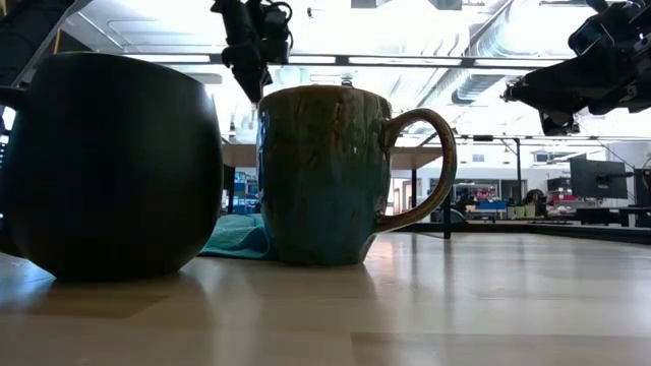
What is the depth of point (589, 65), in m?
0.355
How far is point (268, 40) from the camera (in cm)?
63.1
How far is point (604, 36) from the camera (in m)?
0.377
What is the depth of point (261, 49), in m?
0.629
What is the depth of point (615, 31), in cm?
36.8
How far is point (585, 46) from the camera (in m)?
0.403
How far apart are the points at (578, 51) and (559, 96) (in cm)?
6.9
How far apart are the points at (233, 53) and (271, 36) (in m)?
0.168
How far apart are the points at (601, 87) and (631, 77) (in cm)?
2.4
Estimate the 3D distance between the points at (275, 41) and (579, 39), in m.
0.474
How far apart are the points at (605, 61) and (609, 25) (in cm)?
6.6
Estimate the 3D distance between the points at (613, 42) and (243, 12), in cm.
56.7
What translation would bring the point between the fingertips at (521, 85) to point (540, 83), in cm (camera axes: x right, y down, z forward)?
0.8, 0.4, -2.1
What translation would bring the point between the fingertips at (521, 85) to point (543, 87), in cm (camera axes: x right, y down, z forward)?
1.4, 0.7, -1.8
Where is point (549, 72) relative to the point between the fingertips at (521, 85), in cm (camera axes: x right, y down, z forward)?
1.8, -0.8, -2.2
